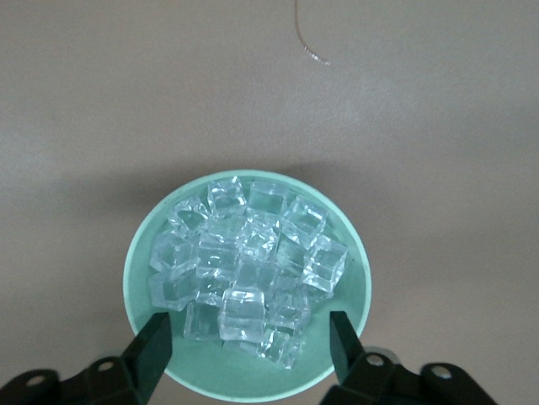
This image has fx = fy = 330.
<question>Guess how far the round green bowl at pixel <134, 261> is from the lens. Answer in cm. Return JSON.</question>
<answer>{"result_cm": 17.9}</answer>
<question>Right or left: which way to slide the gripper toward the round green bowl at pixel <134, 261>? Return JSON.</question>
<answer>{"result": "left"}</answer>
